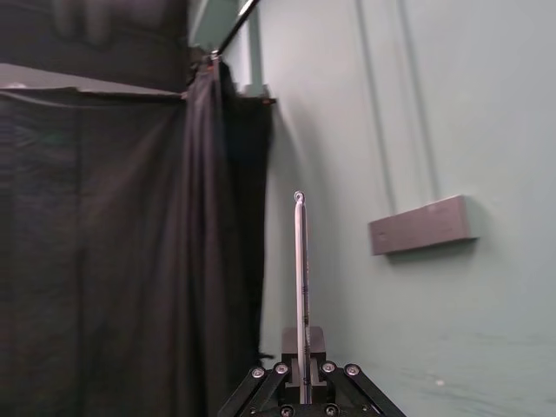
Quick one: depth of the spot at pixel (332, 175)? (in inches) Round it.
43 inches

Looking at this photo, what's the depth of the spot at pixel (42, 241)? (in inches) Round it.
43 inches

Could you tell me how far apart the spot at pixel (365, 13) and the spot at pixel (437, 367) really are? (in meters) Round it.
0.94 meters

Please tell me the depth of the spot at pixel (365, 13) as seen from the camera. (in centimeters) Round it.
97 centimeters

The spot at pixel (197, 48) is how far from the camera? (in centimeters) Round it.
236 centimeters

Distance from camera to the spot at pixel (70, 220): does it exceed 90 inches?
nope

